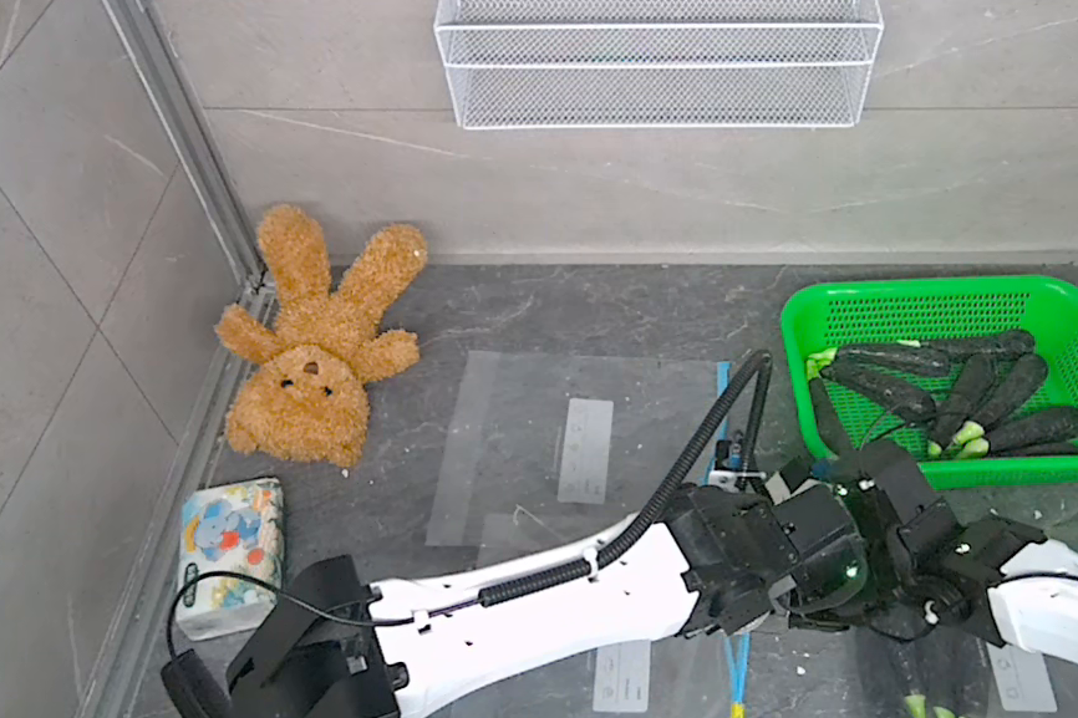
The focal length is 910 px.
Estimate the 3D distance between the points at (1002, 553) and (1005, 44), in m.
0.644
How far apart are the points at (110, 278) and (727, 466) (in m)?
0.691
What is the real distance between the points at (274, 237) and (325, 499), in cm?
32.1
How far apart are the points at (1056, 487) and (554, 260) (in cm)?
68.0
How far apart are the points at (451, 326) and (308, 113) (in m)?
0.308
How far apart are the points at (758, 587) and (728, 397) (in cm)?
12.3
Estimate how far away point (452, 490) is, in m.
1.011
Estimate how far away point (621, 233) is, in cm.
123.7
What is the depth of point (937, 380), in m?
1.091
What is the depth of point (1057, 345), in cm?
109.7
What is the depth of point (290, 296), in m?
1.080
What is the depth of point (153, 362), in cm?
98.9
